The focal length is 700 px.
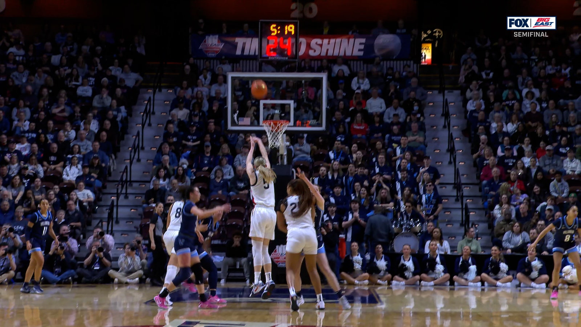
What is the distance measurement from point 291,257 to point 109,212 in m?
8.72

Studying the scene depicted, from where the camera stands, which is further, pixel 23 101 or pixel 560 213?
pixel 23 101

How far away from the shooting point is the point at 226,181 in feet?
58.2

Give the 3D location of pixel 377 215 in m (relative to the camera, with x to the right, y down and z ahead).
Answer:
(2.00, 1.19, 15.98)

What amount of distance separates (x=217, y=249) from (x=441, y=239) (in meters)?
5.17

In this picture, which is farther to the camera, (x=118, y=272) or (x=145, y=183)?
(x=145, y=183)

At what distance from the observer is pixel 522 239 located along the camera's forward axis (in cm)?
1603

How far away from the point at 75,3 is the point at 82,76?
18.2 feet

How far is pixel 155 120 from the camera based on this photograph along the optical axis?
71.6 feet

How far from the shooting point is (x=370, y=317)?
10016mm

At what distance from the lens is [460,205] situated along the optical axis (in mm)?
18672

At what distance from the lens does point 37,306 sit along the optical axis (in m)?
11.4

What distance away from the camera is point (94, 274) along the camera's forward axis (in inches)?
612

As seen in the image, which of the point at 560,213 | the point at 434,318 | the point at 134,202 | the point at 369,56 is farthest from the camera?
the point at 369,56

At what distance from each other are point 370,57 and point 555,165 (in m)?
7.32

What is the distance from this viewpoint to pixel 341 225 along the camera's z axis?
1634cm

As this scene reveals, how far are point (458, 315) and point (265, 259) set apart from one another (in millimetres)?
3189

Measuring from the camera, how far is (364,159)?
60.3ft

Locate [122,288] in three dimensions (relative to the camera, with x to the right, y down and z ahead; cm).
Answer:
(-349, 259, 1448)

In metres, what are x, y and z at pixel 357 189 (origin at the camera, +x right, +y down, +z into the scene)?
(1.66, 0.64, 17.20)

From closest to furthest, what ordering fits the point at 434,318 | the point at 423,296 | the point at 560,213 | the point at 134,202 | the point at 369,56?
1. the point at 434,318
2. the point at 423,296
3. the point at 560,213
4. the point at 134,202
5. the point at 369,56

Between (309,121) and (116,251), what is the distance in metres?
6.02

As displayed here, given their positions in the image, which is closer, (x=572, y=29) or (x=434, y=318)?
(x=434, y=318)
